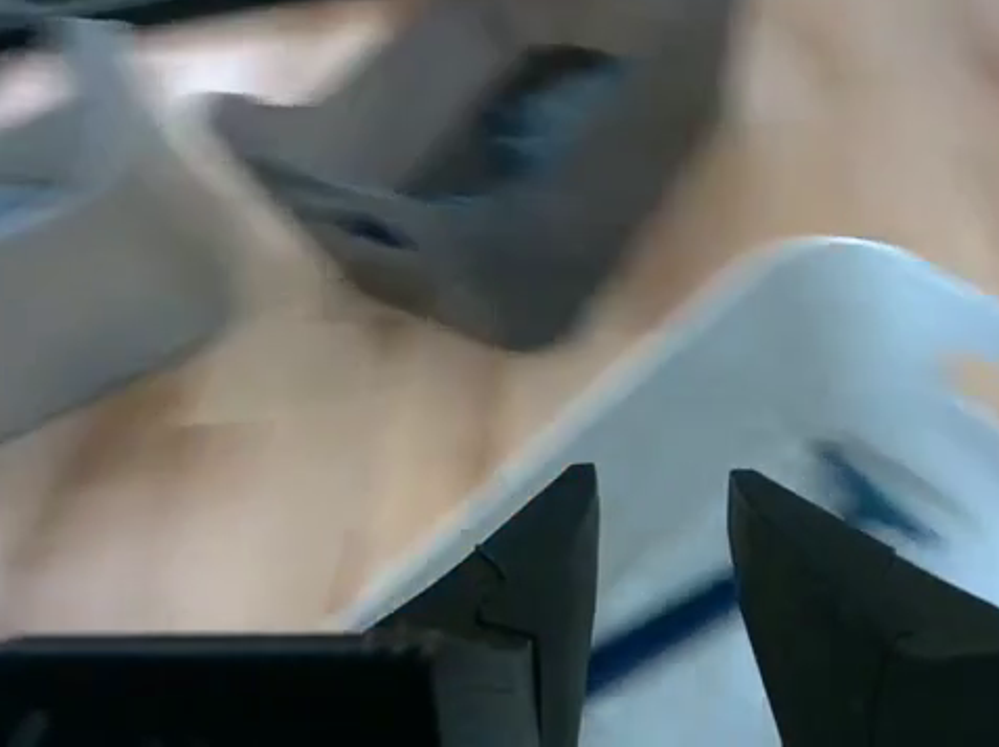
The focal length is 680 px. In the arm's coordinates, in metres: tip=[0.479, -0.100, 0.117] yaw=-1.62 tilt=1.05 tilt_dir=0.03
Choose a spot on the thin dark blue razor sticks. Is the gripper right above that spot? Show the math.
Thin dark blue razor sticks: at (861, 492)
Spot straight below the gripper: (687, 670)
Offset right in the picture ≈ 0.054 m
Offset up in the picture ≈ 0.044 m
Picture right, in the arm's axes = (cos(yaw), sin(yaw)) = (cos(-1.62), sin(-1.62)) = (-0.049, -0.999)
Picture up, in the arm's axes = (-sin(yaw), cos(yaw)) = (0.999, -0.049)
Move = offset right · picture right + offset up · picture up = 0.054 · (-0.049, -0.999) + 0.044 · (0.999, -0.049) = (0.041, -0.056) m
New position = tip + move = (0.479, -0.100) + (0.041, -0.056) = (0.520, -0.156) m
Distance to move = √(0.041² + (-0.056)²) = 0.069 m
Lined up (within 0.02 m)? 0.069 ≥ 0.02, so no
